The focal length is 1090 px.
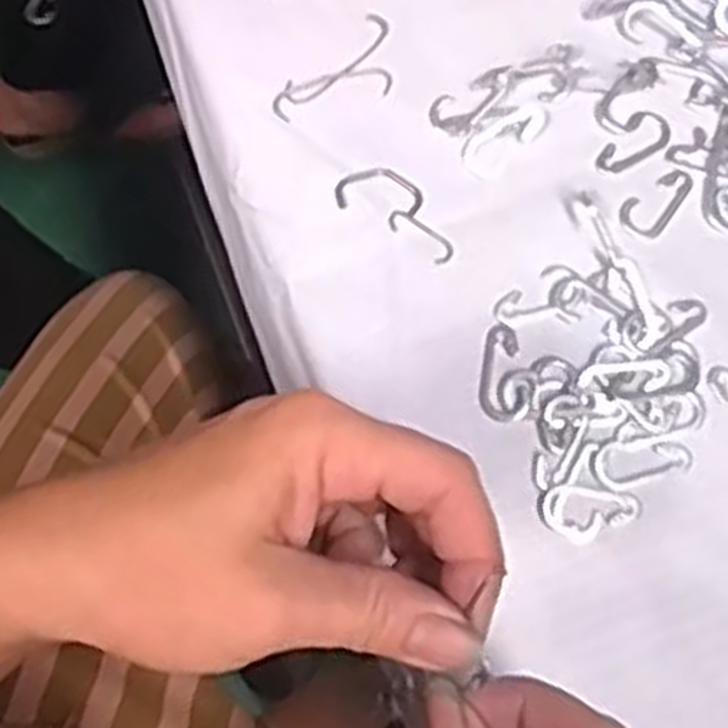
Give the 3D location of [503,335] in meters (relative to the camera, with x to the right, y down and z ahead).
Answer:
(0.054, -0.012, 0.429)

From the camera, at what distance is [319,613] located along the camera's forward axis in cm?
27.5

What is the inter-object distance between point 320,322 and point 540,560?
4.68 inches

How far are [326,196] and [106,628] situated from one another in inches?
8.64

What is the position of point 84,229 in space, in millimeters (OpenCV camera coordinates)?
(-337, -162, 1295)

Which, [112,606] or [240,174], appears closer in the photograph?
[112,606]

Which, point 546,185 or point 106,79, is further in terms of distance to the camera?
point 106,79

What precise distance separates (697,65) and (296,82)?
0.557 ft

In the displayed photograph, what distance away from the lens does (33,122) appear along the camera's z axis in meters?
1.12

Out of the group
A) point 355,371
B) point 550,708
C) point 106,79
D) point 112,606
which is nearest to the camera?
point 112,606

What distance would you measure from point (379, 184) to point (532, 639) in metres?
0.18

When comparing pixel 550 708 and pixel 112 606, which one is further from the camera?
pixel 550 708

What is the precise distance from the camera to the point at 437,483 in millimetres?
283

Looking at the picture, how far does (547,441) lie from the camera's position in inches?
16.59

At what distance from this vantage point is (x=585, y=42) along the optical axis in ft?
1.50

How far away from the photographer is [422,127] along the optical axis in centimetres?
44.5

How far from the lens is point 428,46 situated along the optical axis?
0.45 m

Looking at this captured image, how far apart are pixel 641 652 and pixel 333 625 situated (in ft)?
0.56

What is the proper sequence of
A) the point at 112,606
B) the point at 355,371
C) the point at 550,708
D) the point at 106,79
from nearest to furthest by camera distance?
1. the point at 112,606
2. the point at 550,708
3. the point at 355,371
4. the point at 106,79

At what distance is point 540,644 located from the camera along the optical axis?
406 millimetres

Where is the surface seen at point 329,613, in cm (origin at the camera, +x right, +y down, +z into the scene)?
(-0.9, 6.0, 27.7)

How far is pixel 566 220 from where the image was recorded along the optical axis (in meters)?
0.44

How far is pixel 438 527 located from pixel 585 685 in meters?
0.15
